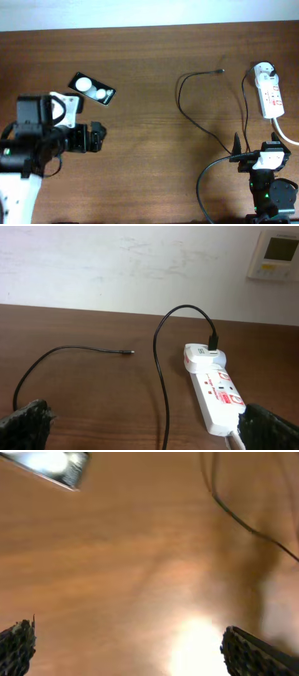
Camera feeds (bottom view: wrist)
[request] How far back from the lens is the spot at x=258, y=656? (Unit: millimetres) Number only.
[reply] 77
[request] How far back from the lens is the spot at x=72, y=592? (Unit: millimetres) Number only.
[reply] 295
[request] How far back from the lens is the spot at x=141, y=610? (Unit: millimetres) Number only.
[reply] 330
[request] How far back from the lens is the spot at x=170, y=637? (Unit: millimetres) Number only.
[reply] 344
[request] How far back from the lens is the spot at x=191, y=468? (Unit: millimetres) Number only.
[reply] 394
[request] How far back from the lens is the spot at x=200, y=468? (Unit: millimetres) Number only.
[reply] 402
